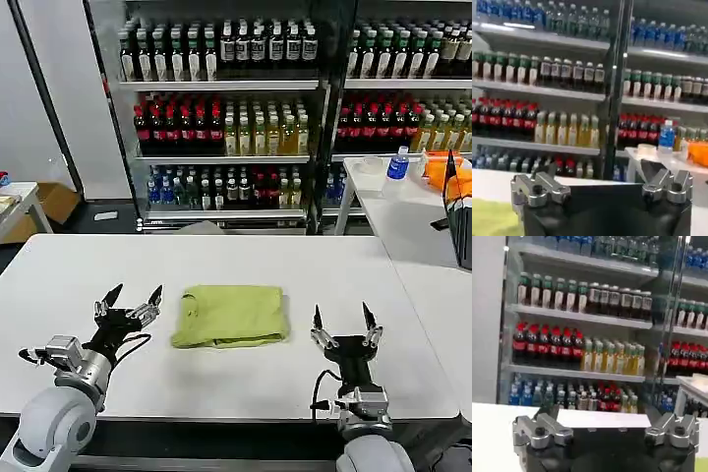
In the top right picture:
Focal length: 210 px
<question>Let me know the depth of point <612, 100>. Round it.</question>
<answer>Roughly 4 ft</answer>
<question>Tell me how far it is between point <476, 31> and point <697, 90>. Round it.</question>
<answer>Roughly 5 ft</answer>
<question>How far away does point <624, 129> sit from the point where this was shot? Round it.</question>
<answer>Roughly 5 ft</answer>
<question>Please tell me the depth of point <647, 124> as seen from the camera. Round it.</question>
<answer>Roughly 5 ft</answer>
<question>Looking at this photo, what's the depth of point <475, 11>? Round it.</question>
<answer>Roughly 5 ft</answer>
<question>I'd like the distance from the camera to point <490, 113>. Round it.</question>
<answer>Roughly 4 ft</answer>
